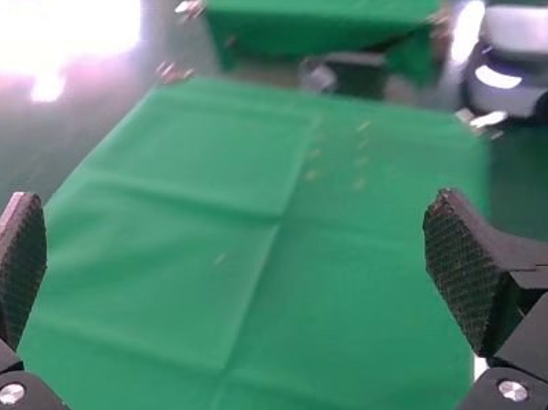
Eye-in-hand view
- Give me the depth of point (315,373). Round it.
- It's about 59 centimetres away.
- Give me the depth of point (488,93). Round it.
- It's about 206 centimetres away.
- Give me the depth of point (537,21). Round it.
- It's about 207 centimetres away.
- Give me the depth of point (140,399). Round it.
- It's about 55 centimetres away.
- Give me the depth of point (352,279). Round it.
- It's about 70 centimetres away.
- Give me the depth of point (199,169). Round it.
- It's about 81 centimetres away.
